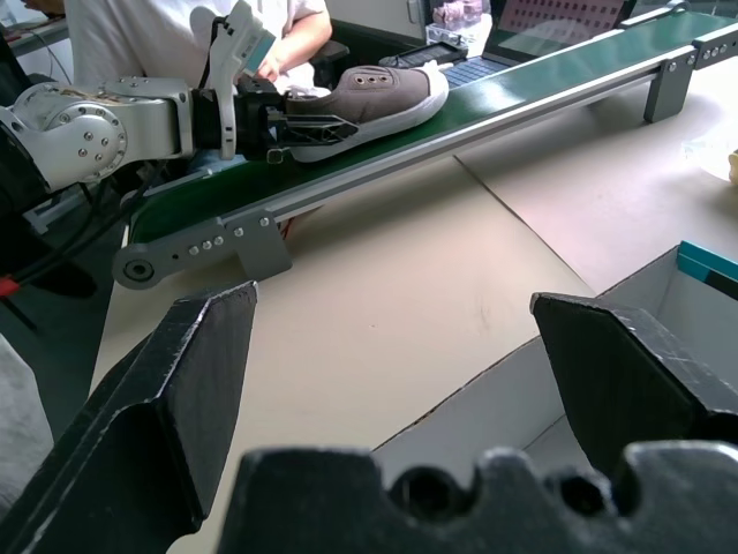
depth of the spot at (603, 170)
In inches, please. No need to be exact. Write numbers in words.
Eighteen inches.

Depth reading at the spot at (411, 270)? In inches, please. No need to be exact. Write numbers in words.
Fifteen inches.

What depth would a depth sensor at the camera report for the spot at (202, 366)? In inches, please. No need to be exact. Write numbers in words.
Three inches.

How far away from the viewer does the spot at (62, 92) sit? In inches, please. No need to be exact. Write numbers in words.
Eleven inches.

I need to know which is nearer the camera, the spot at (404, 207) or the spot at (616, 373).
The spot at (616, 373).

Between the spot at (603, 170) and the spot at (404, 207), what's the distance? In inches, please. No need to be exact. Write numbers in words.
Eight inches.

